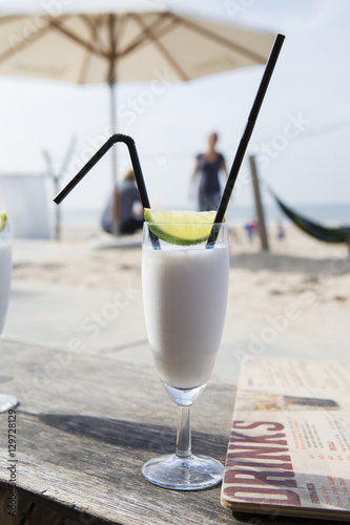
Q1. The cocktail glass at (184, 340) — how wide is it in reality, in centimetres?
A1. 5.1 centimetres

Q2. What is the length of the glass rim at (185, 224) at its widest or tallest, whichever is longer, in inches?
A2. 2.4 inches

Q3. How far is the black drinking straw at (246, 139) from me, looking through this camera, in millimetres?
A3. 550 millimetres

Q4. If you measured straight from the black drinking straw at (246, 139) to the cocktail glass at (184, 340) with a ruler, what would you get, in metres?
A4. 0.148 metres

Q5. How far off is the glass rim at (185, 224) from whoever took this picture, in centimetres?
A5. 55.7 centimetres

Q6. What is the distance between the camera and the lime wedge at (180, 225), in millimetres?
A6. 557 millimetres

